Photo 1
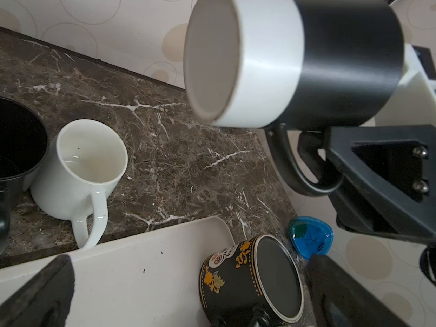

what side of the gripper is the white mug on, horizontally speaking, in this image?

left

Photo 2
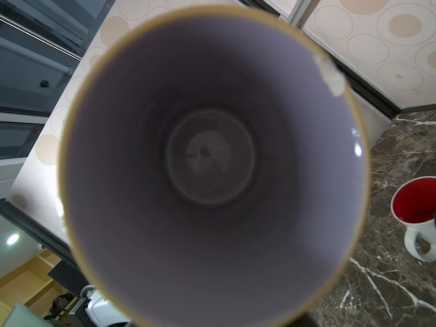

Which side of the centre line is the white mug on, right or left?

right

